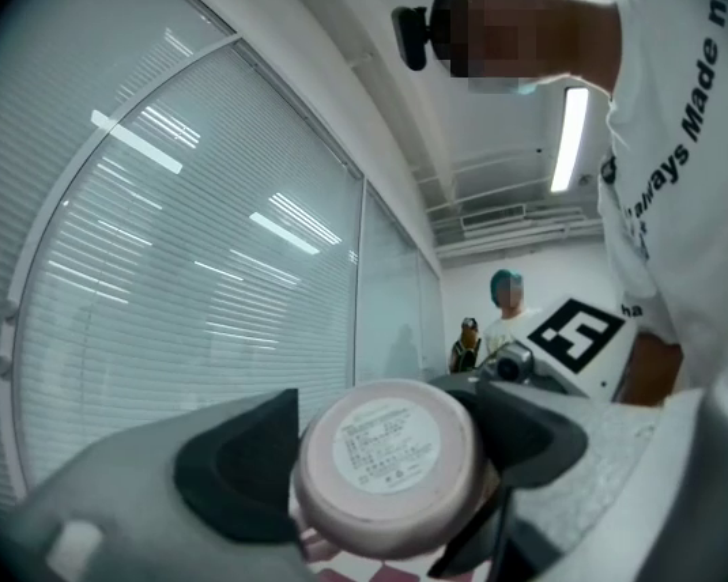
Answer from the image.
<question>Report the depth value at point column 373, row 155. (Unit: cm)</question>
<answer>164.2 centimetres</answer>
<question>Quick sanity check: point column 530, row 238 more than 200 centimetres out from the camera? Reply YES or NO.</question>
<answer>YES</answer>
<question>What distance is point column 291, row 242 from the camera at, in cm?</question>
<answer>82.7 centimetres</answer>
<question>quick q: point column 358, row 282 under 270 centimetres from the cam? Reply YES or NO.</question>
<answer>YES</answer>
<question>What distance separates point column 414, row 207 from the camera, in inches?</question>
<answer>103.3 inches</answer>
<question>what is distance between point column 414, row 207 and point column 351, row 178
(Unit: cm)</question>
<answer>157.0 centimetres</answer>
